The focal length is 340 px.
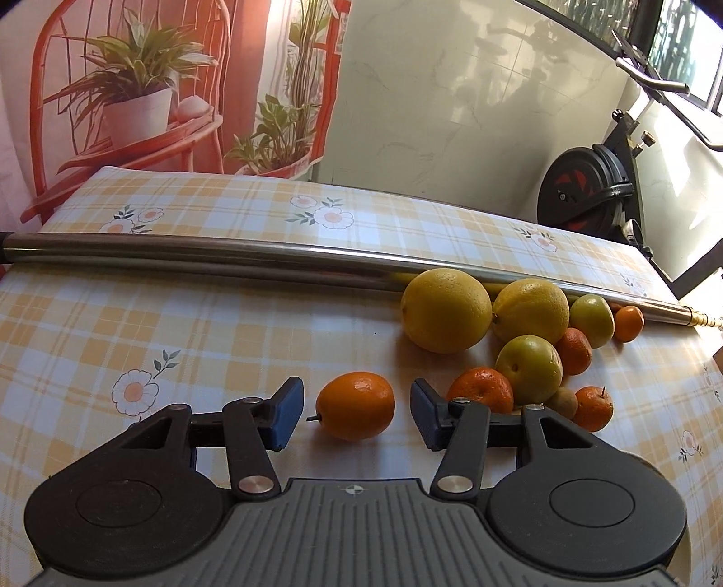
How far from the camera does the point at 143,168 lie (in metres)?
0.477

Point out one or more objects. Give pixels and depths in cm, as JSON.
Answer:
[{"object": "orange mandarin", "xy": [355, 405], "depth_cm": 14.4}, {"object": "long steel pole", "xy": [225, 254], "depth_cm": 22.1}]

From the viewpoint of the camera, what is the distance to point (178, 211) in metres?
0.282

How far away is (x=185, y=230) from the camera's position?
0.263m

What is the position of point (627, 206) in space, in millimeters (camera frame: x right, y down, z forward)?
(900, -325, 808)

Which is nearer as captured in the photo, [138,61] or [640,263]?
[138,61]

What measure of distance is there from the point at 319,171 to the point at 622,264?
42.90 inches

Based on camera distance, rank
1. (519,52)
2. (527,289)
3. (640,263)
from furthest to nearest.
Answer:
(519,52) > (640,263) > (527,289)

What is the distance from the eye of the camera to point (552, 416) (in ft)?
0.270

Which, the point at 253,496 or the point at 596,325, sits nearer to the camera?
the point at 253,496

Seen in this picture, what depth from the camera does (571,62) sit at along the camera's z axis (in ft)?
3.008

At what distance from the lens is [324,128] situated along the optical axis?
39.94 inches

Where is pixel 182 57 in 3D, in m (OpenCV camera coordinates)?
(-0.302, -0.433, 0.412)

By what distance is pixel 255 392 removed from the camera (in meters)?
0.180

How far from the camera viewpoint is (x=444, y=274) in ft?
0.656

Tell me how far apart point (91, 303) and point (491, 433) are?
0.257 m

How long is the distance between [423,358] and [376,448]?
0.072 metres

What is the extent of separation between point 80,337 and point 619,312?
465 mm
